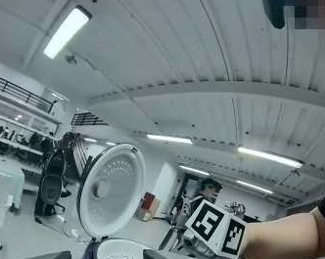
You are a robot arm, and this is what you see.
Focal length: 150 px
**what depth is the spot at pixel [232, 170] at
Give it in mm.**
4909 millimetres.

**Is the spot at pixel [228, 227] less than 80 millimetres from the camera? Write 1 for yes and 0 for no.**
0

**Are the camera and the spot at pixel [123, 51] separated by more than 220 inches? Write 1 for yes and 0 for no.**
0

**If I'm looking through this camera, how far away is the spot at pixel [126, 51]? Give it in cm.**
225.0 centimetres.

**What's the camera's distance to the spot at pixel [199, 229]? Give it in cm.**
22.4 centimetres.

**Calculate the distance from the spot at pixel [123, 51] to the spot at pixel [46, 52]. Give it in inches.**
45.3 inches.

